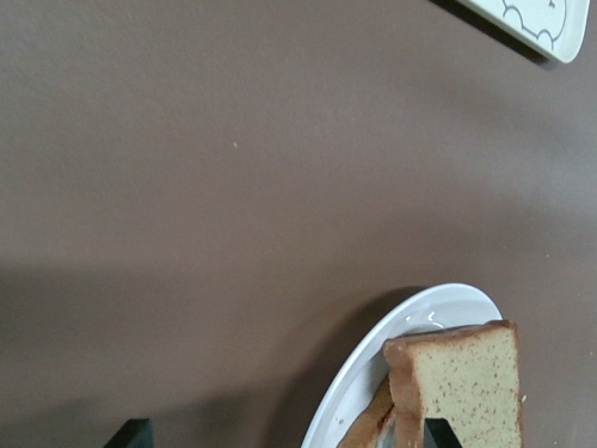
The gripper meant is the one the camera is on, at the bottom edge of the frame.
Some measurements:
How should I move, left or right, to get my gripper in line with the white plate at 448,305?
Right, that's it.

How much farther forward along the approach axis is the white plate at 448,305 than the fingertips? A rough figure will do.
Estimated 5 inches.

